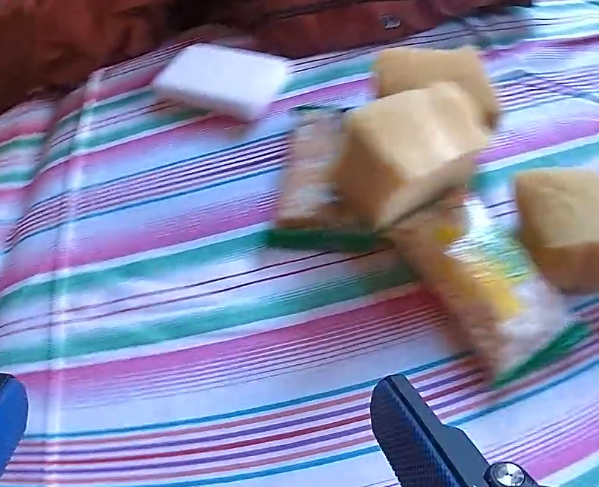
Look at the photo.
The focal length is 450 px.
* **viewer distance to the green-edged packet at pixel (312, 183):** 25.4 centimetres
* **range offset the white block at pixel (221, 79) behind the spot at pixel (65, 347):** 9.7 centimetres
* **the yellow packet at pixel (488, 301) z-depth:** 19.7 centimetres
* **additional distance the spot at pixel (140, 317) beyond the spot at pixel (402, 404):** 13.5 centimetres
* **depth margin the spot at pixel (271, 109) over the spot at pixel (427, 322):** 10.6 centimetres
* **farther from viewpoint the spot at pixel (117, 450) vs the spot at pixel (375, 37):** The spot at pixel (375, 37)
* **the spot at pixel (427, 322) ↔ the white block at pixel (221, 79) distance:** 22.6 centimetres
